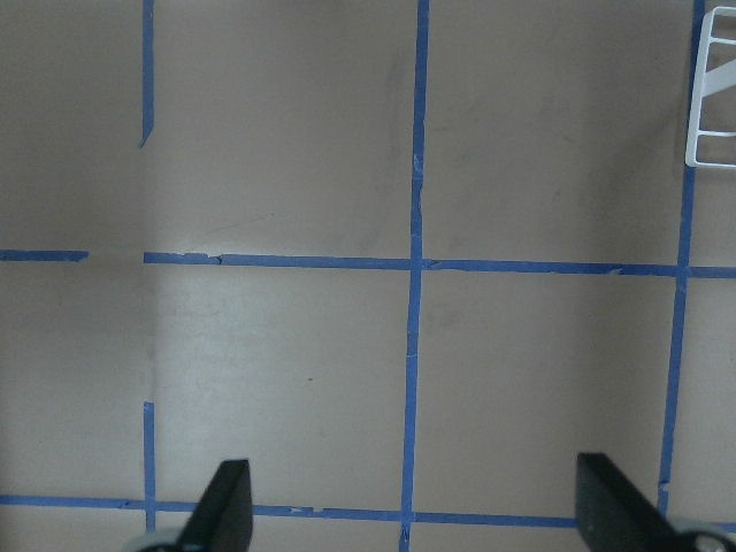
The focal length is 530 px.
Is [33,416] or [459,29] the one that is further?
[33,416]

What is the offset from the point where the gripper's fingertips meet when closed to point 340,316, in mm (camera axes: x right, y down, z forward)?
(-39, -20, 332)

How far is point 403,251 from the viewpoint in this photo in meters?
0.485

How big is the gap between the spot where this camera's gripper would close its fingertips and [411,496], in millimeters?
377

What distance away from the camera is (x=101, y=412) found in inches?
19.95

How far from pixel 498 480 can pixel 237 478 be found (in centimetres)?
42.2

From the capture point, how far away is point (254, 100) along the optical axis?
476 millimetres

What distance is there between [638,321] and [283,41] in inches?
15.92

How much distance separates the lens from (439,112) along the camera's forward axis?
18.60 inches

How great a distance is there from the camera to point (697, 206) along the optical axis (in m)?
0.473

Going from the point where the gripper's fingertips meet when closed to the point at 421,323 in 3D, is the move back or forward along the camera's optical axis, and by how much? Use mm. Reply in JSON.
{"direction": "forward", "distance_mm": 330}

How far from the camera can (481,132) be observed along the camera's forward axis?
1.552 ft

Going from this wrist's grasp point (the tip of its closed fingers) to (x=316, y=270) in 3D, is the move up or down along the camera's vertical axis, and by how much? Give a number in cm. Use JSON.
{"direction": "up", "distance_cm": 6.2}

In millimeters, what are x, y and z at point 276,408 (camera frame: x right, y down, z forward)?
(-88, 124, 502)

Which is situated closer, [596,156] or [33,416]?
[596,156]

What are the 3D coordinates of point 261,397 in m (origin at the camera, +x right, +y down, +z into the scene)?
(-0.102, 0.114, 0.501)

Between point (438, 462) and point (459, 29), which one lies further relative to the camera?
point (438, 462)

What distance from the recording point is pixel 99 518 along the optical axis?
0.516 metres

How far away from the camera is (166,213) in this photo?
0.488 m

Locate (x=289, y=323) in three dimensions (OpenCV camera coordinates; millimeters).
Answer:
(-75, 44, 494)

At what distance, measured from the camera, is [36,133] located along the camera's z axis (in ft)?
1.590

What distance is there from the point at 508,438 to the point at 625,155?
0.276 meters

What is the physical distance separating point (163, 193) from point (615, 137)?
407mm

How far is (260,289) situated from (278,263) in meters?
0.029

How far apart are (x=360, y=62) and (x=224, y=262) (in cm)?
21.6
